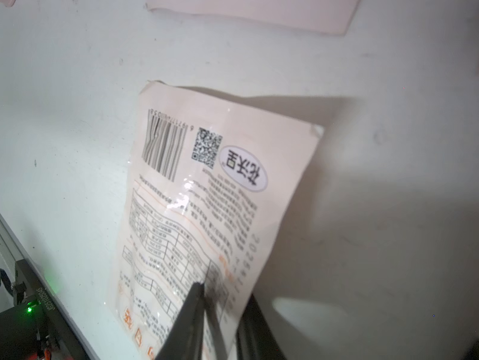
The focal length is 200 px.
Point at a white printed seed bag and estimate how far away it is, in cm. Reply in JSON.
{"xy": [221, 156], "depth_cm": 8.5}
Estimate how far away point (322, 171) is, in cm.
7.2
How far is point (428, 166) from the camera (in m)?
0.06
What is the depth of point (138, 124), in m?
0.12
